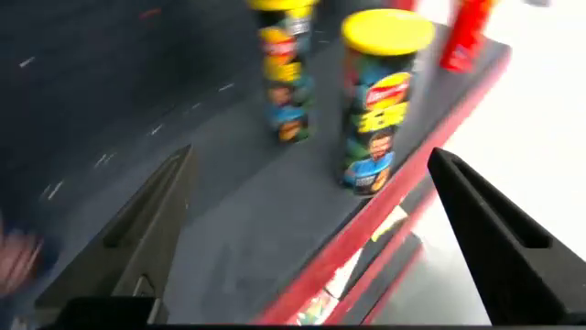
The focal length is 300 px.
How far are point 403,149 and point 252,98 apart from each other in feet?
0.89

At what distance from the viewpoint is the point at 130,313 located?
62 mm

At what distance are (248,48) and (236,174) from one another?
8.86 inches

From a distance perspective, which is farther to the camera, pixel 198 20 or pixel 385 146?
pixel 198 20

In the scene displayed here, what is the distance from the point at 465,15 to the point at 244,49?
36.4 cm

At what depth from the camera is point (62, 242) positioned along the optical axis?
375 mm

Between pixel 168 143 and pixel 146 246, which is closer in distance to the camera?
pixel 146 246

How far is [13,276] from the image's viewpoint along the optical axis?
309mm

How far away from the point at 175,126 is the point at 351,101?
0.981 feet

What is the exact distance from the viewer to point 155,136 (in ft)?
1.50

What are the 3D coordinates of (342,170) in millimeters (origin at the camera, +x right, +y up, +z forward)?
(62, 0, 390)

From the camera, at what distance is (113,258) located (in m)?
0.07

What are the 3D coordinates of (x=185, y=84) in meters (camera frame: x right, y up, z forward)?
(-0.168, 0.131, 0.458)

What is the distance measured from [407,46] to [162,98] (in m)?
0.35

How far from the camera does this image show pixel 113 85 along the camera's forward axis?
383 millimetres

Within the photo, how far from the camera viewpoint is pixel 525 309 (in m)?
0.07

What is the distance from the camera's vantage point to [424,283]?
1130 millimetres

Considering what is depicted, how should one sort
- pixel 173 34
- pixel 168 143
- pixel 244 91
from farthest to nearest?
pixel 244 91, pixel 168 143, pixel 173 34

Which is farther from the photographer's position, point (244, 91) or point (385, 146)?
point (244, 91)

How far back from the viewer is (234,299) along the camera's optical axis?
1.056 feet

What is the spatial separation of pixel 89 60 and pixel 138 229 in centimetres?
36.4

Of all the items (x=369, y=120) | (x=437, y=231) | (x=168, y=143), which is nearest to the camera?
(x=369, y=120)

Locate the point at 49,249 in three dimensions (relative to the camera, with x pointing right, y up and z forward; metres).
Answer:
(-0.293, -0.094, 0.354)
